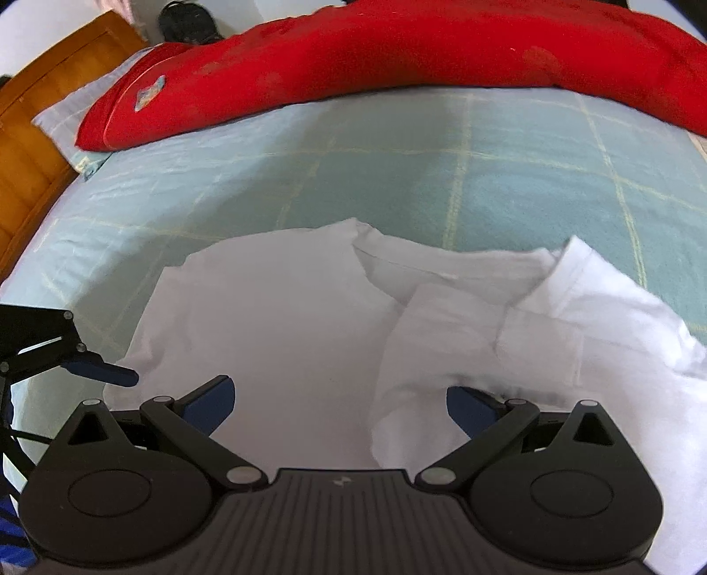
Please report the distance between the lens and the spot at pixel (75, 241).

about 47.5 centimeters

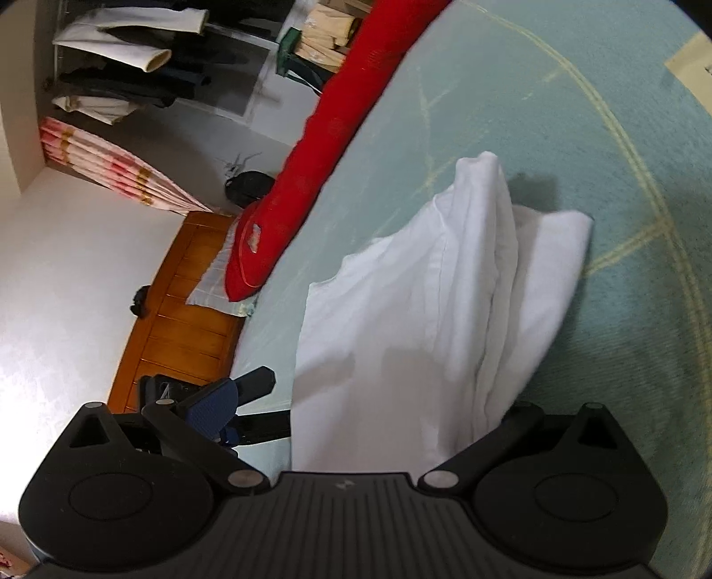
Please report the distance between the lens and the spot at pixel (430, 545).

about 4.2 centimeters

